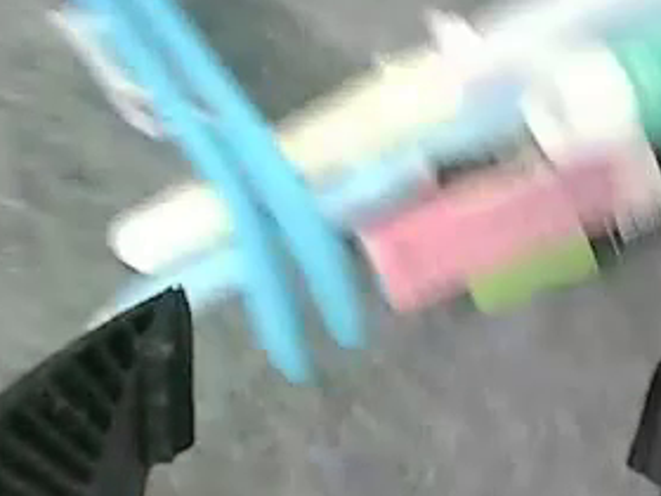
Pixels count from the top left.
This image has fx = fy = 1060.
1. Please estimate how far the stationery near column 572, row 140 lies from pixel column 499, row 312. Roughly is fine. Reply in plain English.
That's roughly 42 millimetres.
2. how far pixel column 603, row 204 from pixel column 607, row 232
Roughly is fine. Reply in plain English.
About 8 millimetres, straight-line.
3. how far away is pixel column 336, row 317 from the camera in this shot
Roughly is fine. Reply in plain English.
Roughly 222 millimetres from the viewpoint.
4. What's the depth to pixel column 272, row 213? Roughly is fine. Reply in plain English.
It's about 214 millimetres away.
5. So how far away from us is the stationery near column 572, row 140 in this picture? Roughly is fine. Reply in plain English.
I'd say 207 millimetres.
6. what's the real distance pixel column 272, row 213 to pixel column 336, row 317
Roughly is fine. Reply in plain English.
roughly 26 millimetres
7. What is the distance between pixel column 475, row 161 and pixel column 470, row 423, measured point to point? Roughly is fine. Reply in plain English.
That's roughly 58 millimetres.
